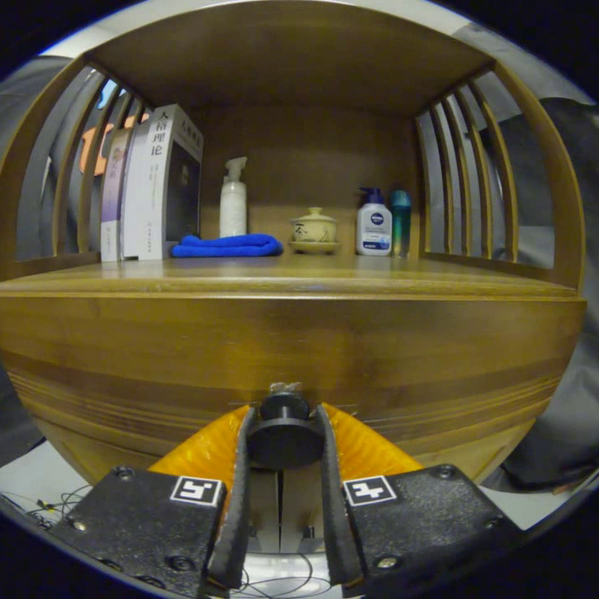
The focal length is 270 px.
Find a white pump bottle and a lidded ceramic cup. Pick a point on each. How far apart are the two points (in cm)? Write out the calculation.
White pump bottle: at (373, 223), depth ≈ 43.4 cm
Lidded ceramic cup: at (314, 230), depth ≈ 39.5 cm
Offset across the image ≈ 11.4 cm
Depth offset = 43.4 - 39.5 = 3.9 cm
Distance = √(offset across the image² + depth offset²) = √(11.4² + 3.9²) = 12.0 cm
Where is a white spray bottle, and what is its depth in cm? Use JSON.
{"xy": [234, 200], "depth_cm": 41.3}
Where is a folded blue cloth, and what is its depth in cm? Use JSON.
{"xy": [226, 245], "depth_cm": 33.3}
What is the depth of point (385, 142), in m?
0.422
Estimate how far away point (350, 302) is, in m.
0.127
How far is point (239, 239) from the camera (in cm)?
33.2
